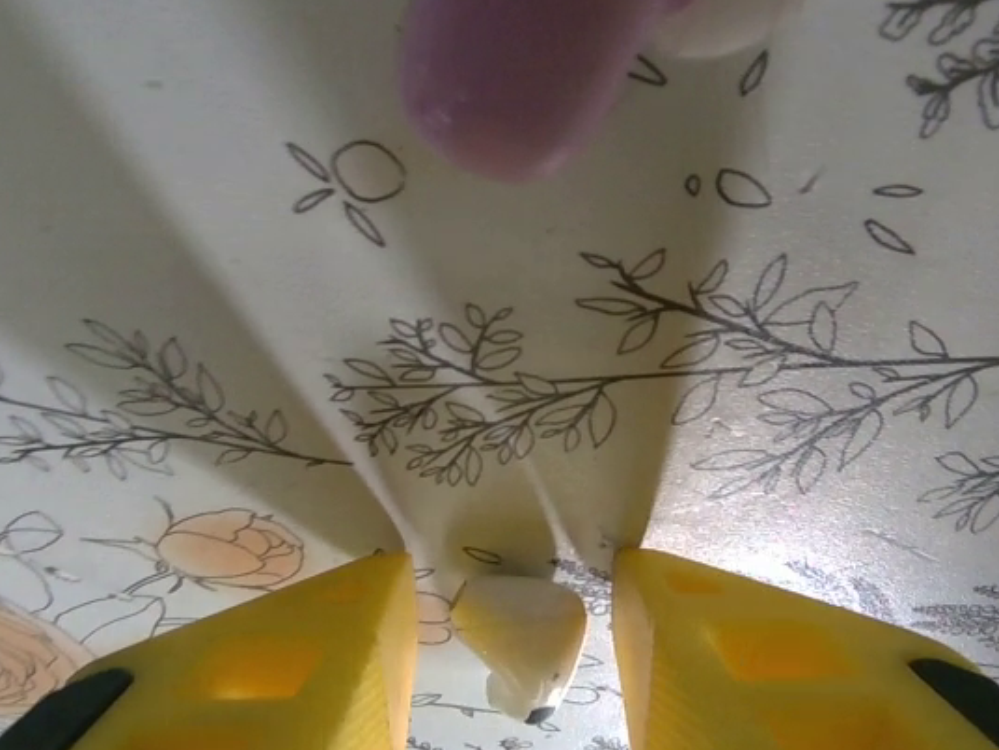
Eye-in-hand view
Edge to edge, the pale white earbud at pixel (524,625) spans 1.6 cm.
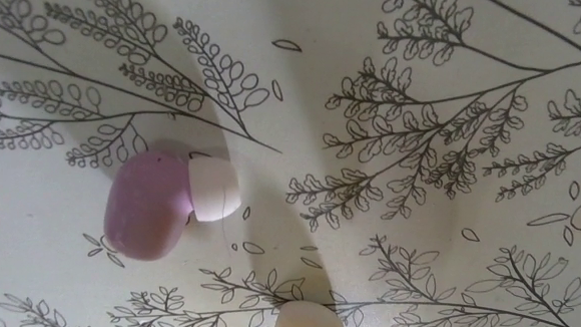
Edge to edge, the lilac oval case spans 1.4 cm.
